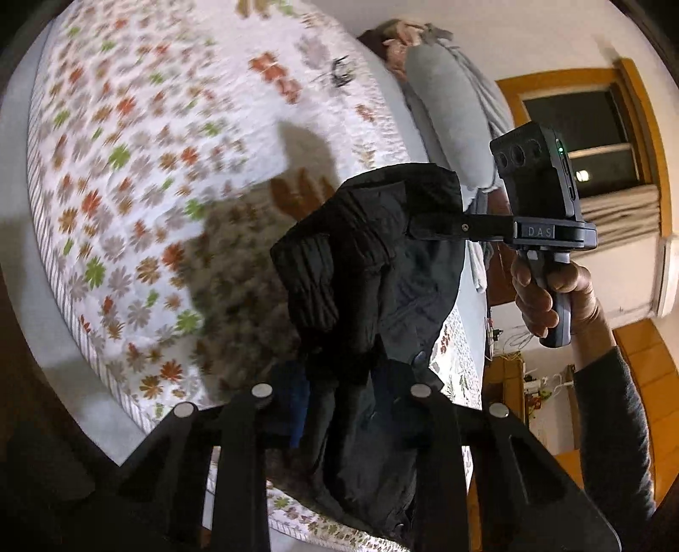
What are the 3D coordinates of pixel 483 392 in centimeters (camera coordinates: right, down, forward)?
(139.1, 111.0, 209.4)

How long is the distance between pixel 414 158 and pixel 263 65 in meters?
0.68

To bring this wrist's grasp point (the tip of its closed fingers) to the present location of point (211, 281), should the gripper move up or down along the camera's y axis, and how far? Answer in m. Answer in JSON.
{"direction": "up", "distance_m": 0.033}

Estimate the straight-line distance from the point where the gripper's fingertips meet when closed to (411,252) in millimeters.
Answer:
89

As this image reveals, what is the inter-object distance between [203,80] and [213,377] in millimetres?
211

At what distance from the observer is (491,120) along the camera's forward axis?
2.770 ft

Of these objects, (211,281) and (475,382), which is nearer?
(211,281)

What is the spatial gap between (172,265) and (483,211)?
1.59 meters

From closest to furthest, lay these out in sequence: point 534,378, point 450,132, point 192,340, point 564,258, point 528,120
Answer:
point 192,340, point 564,258, point 450,132, point 528,120, point 534,378

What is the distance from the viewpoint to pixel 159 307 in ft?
0.36

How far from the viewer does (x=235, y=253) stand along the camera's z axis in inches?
6.09

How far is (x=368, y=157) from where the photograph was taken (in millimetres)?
421

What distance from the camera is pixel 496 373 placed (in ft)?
7.13

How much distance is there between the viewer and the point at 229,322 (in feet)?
0.47

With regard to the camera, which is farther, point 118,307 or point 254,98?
point 254,98

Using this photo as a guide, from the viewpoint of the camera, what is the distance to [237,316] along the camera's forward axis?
0.492 ft

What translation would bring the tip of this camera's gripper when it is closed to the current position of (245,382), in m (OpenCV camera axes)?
(-0.060, 0.030, 0.015)

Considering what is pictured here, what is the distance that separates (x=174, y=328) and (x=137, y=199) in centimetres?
7.3

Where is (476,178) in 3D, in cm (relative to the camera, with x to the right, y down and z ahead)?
(57.4, -43.0, 94.0)

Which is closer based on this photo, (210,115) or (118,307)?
(118,307)

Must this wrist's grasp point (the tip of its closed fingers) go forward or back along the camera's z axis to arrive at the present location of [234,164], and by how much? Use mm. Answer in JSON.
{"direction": "forward", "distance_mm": 29}

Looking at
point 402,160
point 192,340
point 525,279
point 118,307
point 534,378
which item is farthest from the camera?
point 534,378

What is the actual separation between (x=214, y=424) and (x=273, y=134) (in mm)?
222

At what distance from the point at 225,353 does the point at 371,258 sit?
101mm

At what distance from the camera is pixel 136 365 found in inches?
3.79

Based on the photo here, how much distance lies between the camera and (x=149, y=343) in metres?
0.10

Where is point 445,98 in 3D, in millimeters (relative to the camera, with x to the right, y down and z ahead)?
(423, -735, 806)
